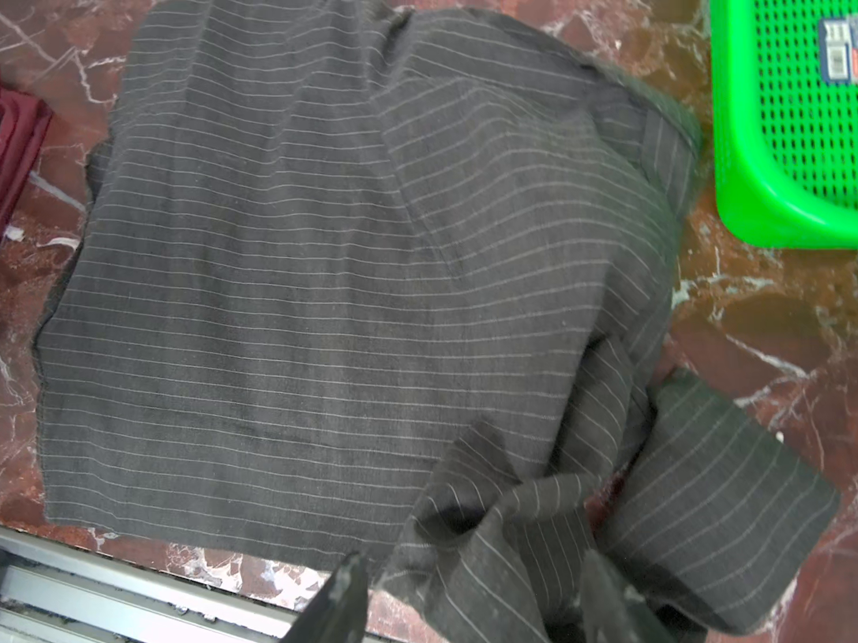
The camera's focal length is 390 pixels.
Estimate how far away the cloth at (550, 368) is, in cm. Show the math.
Real span: about 58.1 cm
Endpoints: (94, 201), (798, 459)
Span in pixels = sqrt((798 - 94)^2 + (459 - 201)^2) = 750 px
Distance from the camera = focal length * real span / span in pixels = 390 * 58.1 / 750 = 30.2 cm
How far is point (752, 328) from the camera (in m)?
0.284
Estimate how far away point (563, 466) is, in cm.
22.9
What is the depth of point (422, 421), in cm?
29.6
